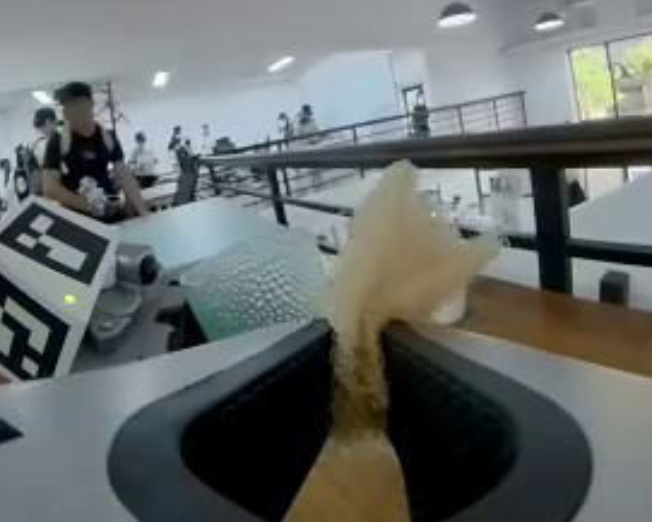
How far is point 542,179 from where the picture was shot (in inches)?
22.99

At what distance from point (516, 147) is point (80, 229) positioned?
657mm

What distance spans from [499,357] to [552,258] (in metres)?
0.672

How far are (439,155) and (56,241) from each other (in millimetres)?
741

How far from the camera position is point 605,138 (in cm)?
44.8

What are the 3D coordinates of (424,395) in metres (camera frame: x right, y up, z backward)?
(0.024, -0.034, -0.091)

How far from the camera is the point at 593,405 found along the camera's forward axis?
0.204 ft

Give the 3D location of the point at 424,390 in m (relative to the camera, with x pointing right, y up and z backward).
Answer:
(0.024, -0.033, -0.091)

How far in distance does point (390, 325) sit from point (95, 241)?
18.0cm

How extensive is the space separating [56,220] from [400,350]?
0.203 m

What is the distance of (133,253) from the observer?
21.2cm

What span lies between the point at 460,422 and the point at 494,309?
0.601m

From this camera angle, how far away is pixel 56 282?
0.157 m

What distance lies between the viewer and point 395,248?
0.107 metres

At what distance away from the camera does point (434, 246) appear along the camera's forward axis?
105mm

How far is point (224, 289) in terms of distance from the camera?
0.193 m

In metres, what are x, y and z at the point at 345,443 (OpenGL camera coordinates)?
(0.005, -0.059, -0.119)

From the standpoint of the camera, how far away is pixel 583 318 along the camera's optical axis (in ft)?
1.664
